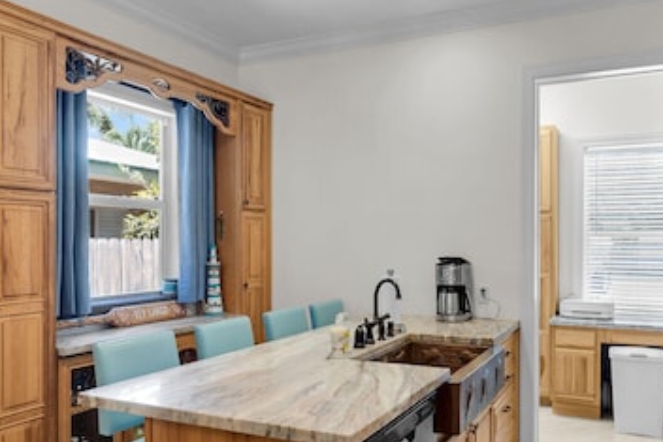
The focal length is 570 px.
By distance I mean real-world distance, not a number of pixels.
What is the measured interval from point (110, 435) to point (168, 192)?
2.18 metres

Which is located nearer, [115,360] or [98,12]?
[115,360]

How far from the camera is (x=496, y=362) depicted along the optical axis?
2869mm

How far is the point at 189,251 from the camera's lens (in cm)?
406

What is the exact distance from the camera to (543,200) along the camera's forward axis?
490 centimetres

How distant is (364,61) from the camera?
13.7 feet

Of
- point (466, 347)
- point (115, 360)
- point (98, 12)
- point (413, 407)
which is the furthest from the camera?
point (98, 12)

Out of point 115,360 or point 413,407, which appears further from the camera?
point 115,360

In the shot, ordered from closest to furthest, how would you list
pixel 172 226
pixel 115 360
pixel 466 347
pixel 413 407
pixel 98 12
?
1. pixel 413 407
2. pixel 115 360
3. pixel 466 347
4. pixel 98 12
5. pixel 172 226

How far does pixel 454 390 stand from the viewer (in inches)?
88.5

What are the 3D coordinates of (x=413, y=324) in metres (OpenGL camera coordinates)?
(0.51, -0.64, -3.46)

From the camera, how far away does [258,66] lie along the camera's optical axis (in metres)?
4.64

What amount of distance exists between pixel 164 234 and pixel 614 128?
149 inches

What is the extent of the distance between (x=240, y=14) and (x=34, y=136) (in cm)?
164

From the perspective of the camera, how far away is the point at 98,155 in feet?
12.5

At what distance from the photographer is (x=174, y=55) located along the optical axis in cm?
414

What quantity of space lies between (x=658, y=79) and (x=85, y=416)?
189 inches

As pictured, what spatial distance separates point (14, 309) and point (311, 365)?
1.45 m

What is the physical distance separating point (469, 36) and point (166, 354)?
2.72 metres

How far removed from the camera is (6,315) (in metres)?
2.74

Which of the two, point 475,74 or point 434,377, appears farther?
point 475,74

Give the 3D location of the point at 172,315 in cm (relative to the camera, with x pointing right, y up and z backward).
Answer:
(-107, -65, -402)

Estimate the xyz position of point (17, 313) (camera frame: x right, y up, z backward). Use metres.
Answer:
(-1.43, -0.43, -2.78)
